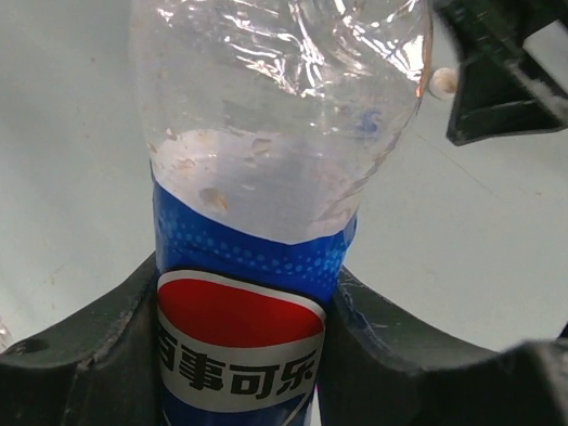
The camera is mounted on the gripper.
Am I right that the spot at (171, 352) is closer to the camera than the spot at (258, 175), or not? Reply YES or NO. -> NO
What is the depth value of the spot at (163, 254)? No need to be exact. -> About 95 millimetres.
Compute the depth of the spot at (124, 284) in camera coordinates. No need to be exact. -> It's roughly 107 millimetres from the lens.
Let me check the distance from the spot at (171, 352) to the spot at (139, 309). No need to be exact. -> I'd say 15 millimetres.
Give me the range from the camera to the spot at (139, 309). No need to be exact. -> Maybe 92 millimetres.
In this photo, does the spot at (205, 364) lie less than 70 millimetres from the point the shot was taken from? Reply YES or NO. -> NO
depth from camera for the spot at (207, 82)
No need to be exact. -> Estimated at 75 millimetres.
How far would I have to move to get from the spot at (207, 82) to the spot at (258, 175) in a straight line? No need to be exact. -> approx 17 millimetres
